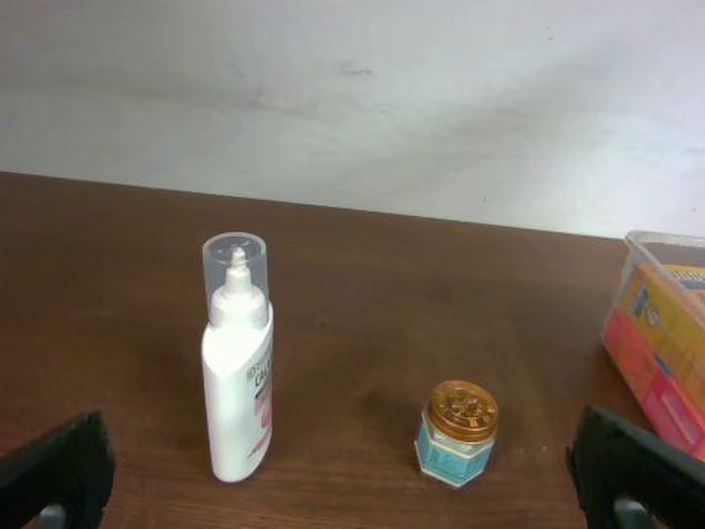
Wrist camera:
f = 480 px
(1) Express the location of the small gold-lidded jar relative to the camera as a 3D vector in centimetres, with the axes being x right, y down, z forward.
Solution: (5.9, 9.8, 26.4)
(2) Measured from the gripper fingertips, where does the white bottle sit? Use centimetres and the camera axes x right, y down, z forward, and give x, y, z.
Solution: (-5.1, -0.3, 13.1)
